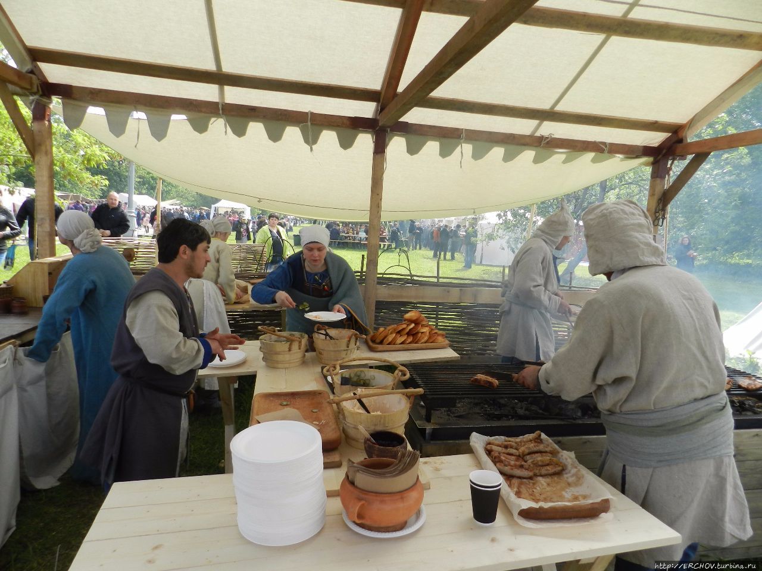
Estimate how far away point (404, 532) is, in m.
1.390
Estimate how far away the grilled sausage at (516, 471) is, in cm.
183.7
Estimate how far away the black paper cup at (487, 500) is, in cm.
147.0
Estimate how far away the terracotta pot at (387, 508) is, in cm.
132.9
